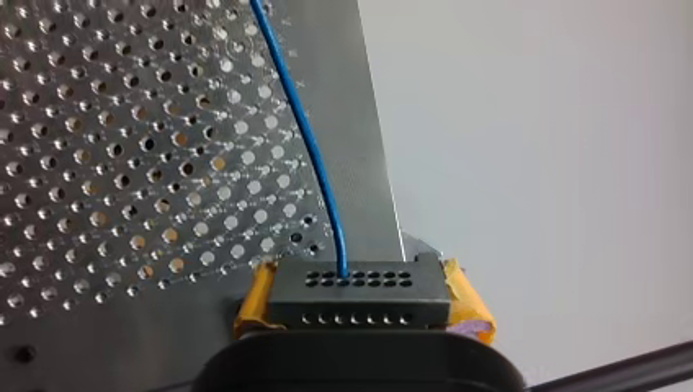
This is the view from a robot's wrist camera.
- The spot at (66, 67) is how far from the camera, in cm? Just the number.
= 30.4
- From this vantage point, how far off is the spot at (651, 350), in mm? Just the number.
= 433
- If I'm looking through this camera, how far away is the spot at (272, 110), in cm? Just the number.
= 32.6
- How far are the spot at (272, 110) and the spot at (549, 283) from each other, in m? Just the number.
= 0.262
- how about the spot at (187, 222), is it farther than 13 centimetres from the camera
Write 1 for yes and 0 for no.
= 1
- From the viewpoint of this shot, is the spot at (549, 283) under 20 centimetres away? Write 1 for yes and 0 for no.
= 0
